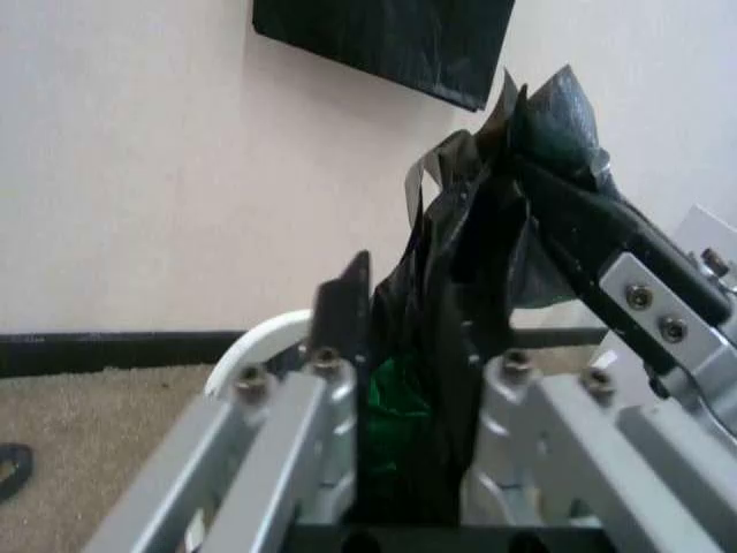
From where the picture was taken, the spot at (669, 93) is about 30.1 inches away.
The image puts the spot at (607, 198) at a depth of 4.1 inches.
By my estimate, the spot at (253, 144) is 19.0 inches from the camera.
